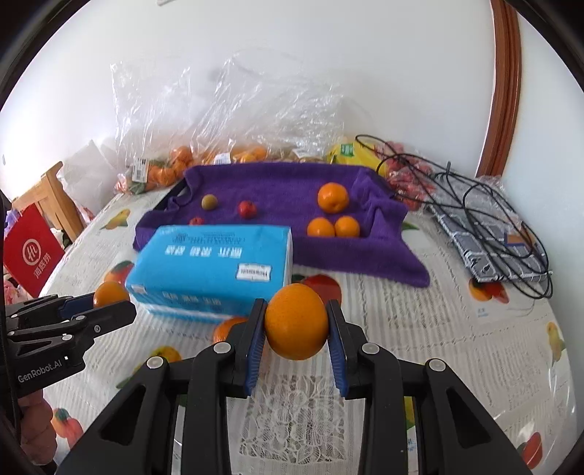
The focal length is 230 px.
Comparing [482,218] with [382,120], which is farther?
[382,120]

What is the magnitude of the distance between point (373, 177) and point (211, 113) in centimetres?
32.6

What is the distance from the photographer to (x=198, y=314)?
0.19 meters

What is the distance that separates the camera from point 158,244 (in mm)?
194

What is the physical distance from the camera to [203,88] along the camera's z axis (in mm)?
378

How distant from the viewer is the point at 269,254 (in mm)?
185

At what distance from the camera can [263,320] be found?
10.3 centimetres

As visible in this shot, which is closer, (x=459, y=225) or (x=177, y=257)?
(x=177, y=257)

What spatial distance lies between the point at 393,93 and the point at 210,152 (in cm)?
41.9

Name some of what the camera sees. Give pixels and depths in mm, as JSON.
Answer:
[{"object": "tray", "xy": [277, 186], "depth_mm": 383}]

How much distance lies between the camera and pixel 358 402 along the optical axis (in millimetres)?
145

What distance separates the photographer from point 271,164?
387mm

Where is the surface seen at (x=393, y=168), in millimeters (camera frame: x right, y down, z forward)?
(175, -143, 359)

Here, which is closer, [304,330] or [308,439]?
[304,330]

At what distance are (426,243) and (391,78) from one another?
0.37 metres

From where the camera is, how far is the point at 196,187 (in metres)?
0.37

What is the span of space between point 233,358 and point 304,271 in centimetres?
17.6

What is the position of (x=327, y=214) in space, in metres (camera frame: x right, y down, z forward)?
(0.045, -0.048, 0.314)
